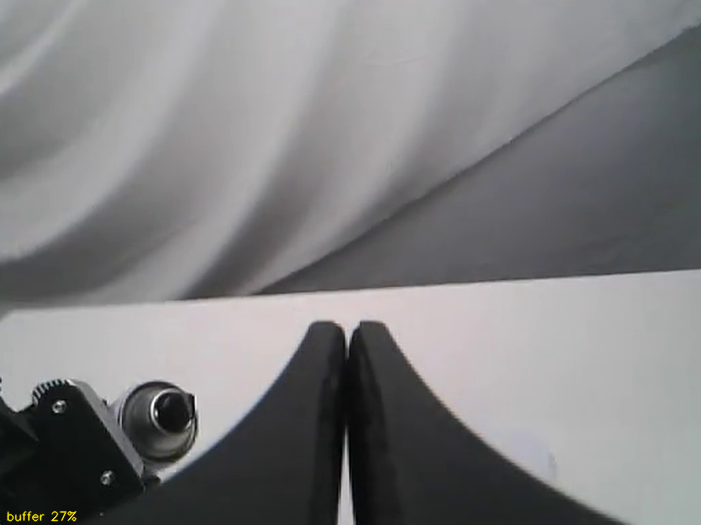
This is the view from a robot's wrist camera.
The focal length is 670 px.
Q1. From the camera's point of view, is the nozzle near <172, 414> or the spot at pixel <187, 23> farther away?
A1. The spot at pixel <187, 23>, by depth.

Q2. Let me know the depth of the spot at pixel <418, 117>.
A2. It's roughly 93.2 centimetres from the lens.

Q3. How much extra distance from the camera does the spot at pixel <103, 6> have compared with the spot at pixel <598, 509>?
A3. Close to 54.2 centimetres.

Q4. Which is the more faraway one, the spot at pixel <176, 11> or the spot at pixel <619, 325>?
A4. Farther: the spot at pixel <176, 11>

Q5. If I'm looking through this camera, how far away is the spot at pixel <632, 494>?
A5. Roughly 47.4 centimetres from the viewpoint.

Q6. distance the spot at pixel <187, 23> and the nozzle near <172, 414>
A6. Straight line: 71.0 centimetres.

